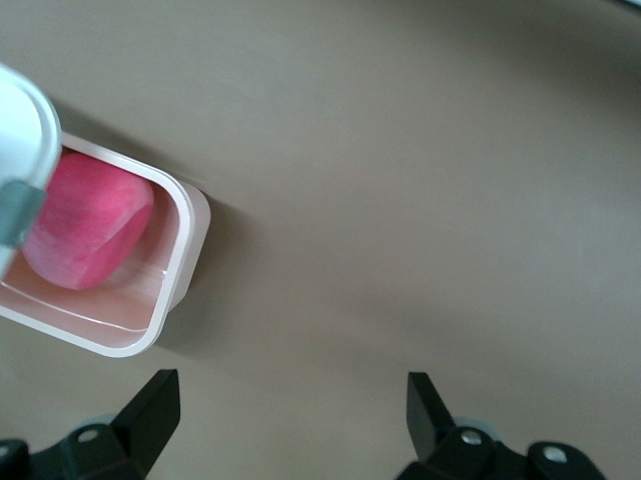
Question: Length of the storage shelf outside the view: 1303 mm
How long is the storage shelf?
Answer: 1303 mm

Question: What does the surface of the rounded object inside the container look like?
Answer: It looks soft and slightly fuzzy, with a gently mottled surface.

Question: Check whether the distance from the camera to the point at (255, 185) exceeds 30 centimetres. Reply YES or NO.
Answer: YES

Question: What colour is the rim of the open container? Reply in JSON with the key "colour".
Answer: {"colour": "white"}

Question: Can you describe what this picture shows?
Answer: A soft-looking pink object sits in a white-rimmed container on a plain greyish-beige surface, with a pale blue-green rounded item overlapping it at the left and two black gripper fingers at the bottom.

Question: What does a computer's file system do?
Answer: It organises how data is stored and found on a storage device.

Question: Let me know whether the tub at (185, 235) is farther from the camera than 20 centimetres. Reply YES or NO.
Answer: YES

